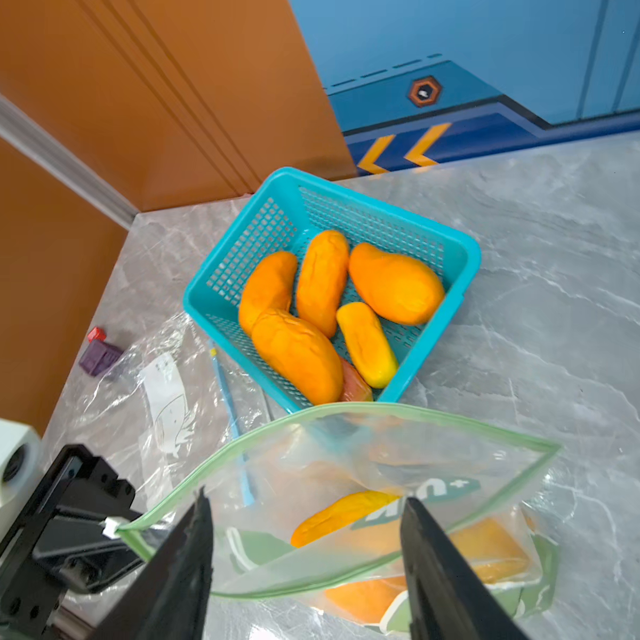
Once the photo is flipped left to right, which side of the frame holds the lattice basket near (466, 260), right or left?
left
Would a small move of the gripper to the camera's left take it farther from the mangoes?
yes
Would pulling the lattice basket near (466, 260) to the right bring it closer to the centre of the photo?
no
